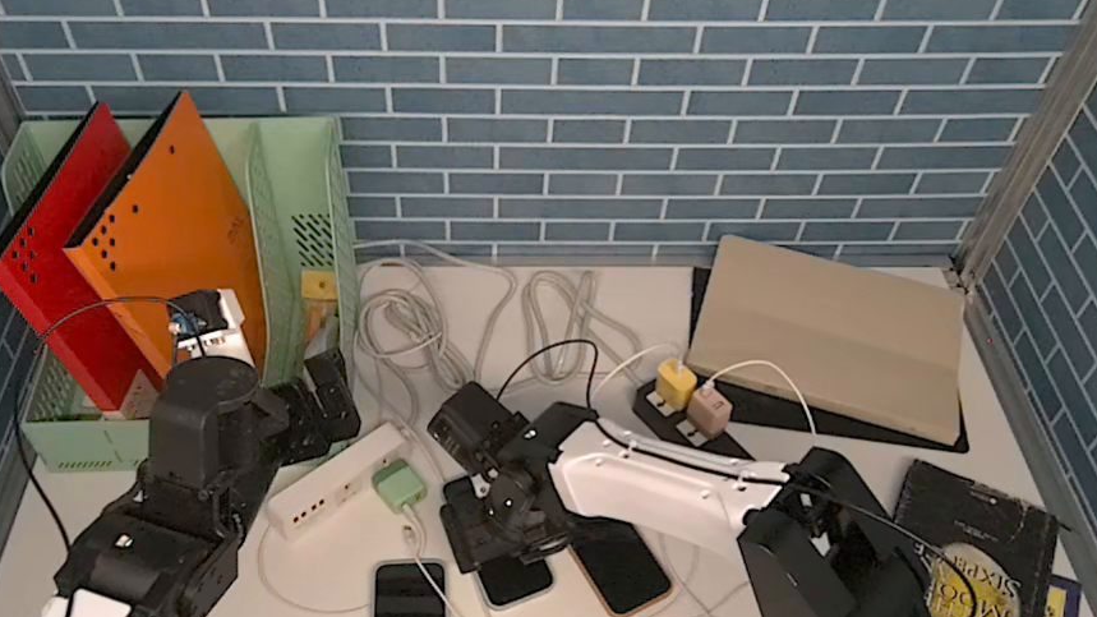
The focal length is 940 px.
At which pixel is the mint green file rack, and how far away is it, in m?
(37, 147), 1.003 m
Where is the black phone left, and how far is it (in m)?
(409, 612), 0.916 m
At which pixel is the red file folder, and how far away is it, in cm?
(31, 257), 84.2 cm
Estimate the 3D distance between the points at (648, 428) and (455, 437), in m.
0.34
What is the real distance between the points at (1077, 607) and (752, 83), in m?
0.64
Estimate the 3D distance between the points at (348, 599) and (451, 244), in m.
0.51
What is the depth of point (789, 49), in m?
1.04
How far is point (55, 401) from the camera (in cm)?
104.8
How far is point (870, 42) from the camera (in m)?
1.03
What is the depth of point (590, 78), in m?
1.06
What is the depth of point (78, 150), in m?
0.92
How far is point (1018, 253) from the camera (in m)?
1.19
